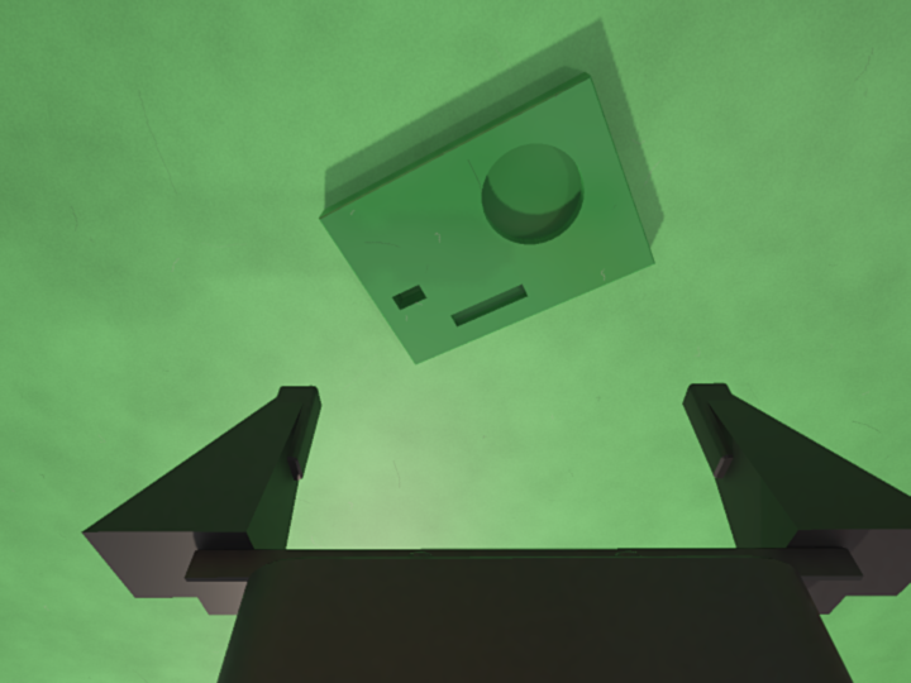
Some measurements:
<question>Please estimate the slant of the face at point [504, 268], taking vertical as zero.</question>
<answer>90°</answer>
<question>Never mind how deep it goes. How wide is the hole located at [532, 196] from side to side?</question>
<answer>3.3 centimeters</answer>
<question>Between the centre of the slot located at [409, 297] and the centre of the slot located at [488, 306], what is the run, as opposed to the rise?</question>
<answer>2.8 centimeters</answer>
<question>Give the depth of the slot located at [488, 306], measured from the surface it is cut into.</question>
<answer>0.4 centimeters</answer>
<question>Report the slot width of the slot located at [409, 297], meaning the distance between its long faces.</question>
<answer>0.6 centimeters</answer>
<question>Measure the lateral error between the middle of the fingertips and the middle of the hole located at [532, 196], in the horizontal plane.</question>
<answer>3.2 centimeters</answer>
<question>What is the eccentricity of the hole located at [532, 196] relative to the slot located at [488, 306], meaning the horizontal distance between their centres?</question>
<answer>4.2 centimeters</answer>
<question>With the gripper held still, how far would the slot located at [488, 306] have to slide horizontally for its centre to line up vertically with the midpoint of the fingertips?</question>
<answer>1.0 centimeters</answer>
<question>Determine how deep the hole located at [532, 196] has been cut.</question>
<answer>0.6 centimeters</answer>
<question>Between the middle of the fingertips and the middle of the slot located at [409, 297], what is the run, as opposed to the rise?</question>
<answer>2.9 centimeters</answer>
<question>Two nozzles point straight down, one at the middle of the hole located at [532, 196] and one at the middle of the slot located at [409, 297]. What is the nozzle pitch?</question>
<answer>5.5 centimeters</answer>
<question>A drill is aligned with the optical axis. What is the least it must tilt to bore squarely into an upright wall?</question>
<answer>58°</answer>
